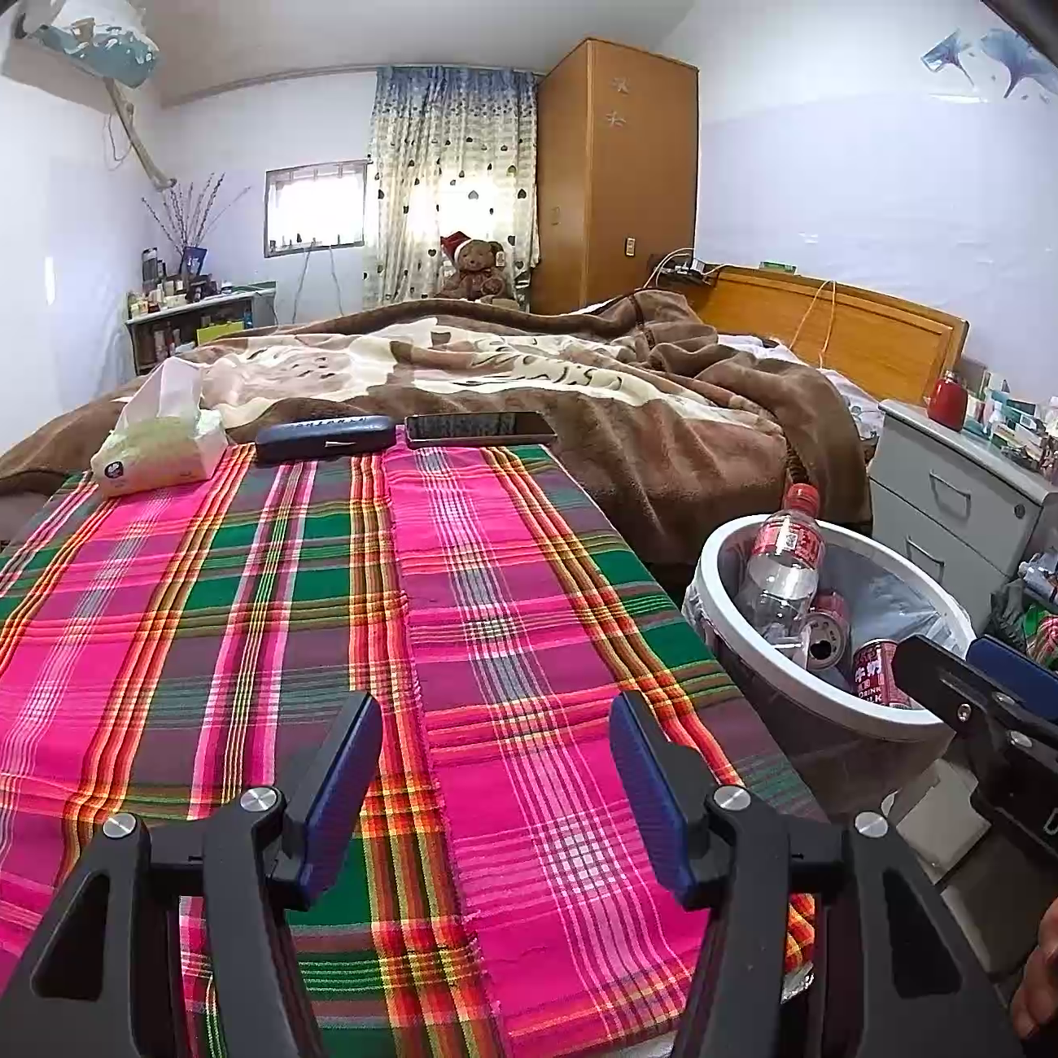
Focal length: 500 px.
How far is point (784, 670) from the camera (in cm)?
22.9
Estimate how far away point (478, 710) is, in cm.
21.7
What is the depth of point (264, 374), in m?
1.01
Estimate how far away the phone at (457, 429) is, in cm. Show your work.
Physical size ≈ 15.4 cm
Edges: (406, 431), (550, 427)
Size in the image = √((550 − 406)² + (431 − 427)²) = 144 px
Distance = focal length × physical size ÷ size in the image = 500 × 15.4 ÷ 144 = 53.5 cm
